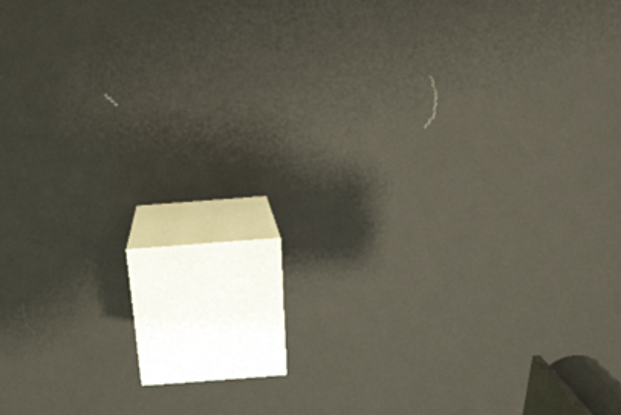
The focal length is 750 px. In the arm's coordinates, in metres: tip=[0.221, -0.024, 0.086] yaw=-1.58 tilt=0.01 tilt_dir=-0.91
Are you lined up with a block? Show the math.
Block: at (207, 290)
Spot straight below the gripper: (244, 304)
Offset right in the image ≈ -0.008 m
Offset up in the image ≈ 0.004 m
Image right, in the arm's axes = (cos(yaw), sin(yaw)) = (cos(-1.58), sin(-1.58)) = (-0.009, -1.000)
Image up, in the arm's axes = (-sin(yaw), cos(yaw)) = (1.000, -0.009)
Move = offset right × image right + offset up × image up = -0.008 × (-0.009, -1.000) + 0.004 × (1.000, -0.009) = (0.004, 0.008) m
New position = tip + move = (0.221, -0.024) + (0.004, 0.008) = (0.225, -0.016) m
Length of the move = √(0.004² + 0.008²) = 0.009 m
Lined up (within 0.02 m)? 0.009 < 0.02, so yes
